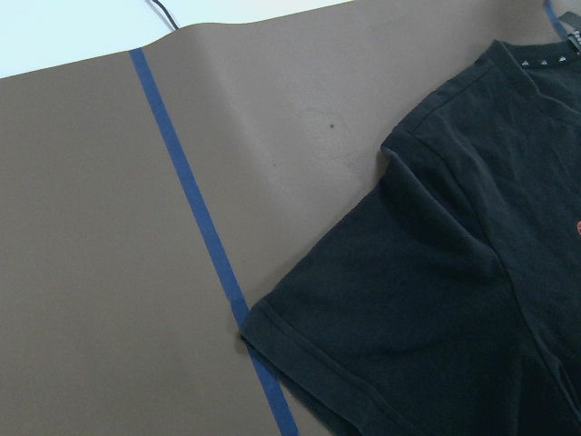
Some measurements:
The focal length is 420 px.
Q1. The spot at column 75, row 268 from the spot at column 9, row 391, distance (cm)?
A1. About 7.5 cm

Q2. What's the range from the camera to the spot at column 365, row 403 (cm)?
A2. About 25.7 cm

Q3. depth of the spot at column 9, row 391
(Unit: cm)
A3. About 23.1 cm

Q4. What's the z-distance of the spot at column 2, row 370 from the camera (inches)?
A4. About 9.2 in

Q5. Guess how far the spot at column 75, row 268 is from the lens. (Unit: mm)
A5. About 262 mm

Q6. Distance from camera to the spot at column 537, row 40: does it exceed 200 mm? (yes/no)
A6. Yes

